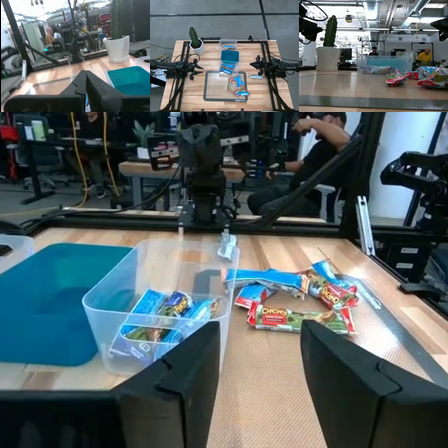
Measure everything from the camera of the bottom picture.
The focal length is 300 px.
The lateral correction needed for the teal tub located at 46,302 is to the left.
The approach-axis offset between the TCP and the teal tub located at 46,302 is 27.2 cm.
